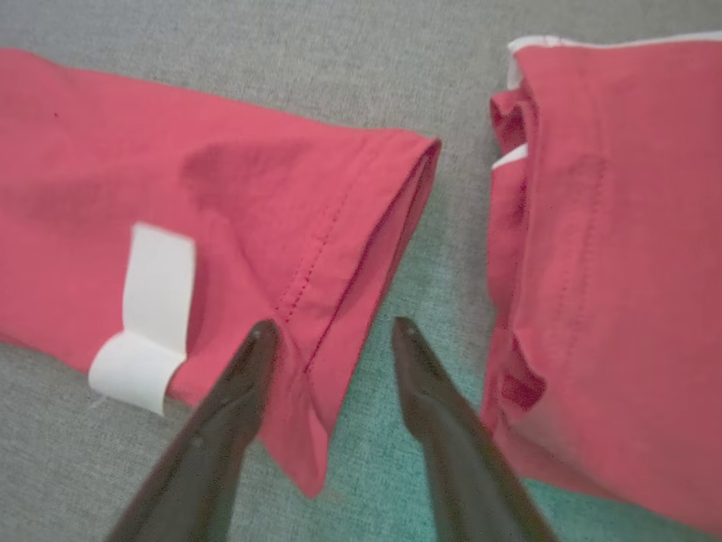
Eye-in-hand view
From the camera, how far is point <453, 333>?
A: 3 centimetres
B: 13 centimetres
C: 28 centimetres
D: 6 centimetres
B

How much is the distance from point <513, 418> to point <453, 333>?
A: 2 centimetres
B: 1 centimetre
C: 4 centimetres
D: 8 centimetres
C

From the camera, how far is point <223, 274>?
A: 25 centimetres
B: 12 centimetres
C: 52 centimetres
B

